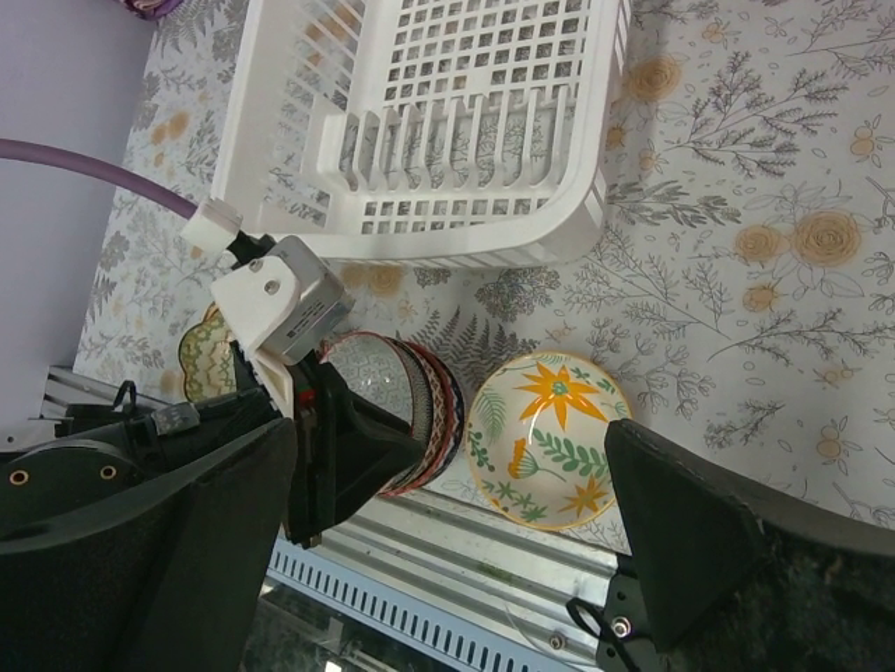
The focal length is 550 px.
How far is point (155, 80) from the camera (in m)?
0.776
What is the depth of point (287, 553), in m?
0.542
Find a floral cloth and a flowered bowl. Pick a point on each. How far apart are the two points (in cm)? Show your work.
Floral cloth: at (732, 297), depth ≈ 39.0 cm
Flowered bowl: at (541, 413), depth ≈ 43.3 cm
Gap across the image ≈ 15.7 cm
Depth gap = 43.3 - 39.0 = 4.3 cm
Straight-line distance = √(gap across the image² + depth gap²) = √(15.7² + 4.3²) = 16.3 cm
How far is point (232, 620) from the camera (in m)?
0.106
